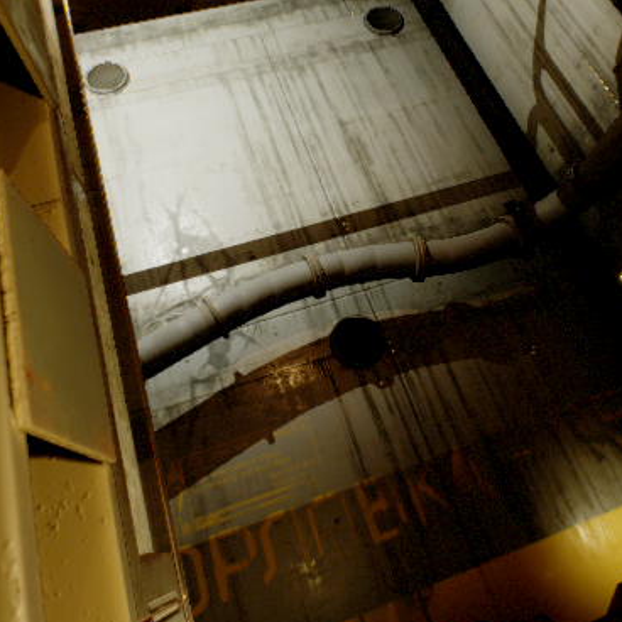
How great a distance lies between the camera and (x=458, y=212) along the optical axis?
9162 millimetres

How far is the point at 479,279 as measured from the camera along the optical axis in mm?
8701

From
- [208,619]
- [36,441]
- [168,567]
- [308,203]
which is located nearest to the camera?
[36,441]

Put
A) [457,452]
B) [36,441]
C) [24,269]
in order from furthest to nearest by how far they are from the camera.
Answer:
[457,452] → [36,441] → [24,269]

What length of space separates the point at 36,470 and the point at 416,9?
40.1 ft

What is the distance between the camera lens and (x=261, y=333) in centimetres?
826

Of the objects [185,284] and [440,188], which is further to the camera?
[440,188]

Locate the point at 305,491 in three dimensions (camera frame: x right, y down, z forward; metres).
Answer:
(-0.08, 2.38, 7.47)

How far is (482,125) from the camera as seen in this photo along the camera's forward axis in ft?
32.4

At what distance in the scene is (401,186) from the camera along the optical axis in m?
9.32

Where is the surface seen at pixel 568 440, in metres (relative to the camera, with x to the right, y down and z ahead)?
(3.66, 1.80, 7.81)

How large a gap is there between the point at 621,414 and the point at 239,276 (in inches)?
238

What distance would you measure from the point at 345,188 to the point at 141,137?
12.5 ft

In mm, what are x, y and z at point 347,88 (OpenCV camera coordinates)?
(703, -4322, 10125)

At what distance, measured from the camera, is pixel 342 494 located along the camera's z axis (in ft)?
24.5

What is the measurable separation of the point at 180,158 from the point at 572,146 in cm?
650

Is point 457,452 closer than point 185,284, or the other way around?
point 457,452

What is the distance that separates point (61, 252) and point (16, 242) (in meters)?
0.27

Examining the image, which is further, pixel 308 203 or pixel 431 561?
pixel 308 203

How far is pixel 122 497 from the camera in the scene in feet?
4.26

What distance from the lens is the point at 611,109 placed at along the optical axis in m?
7.21

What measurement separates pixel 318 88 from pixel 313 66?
1.91 ft

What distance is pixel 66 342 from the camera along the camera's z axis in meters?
1.07
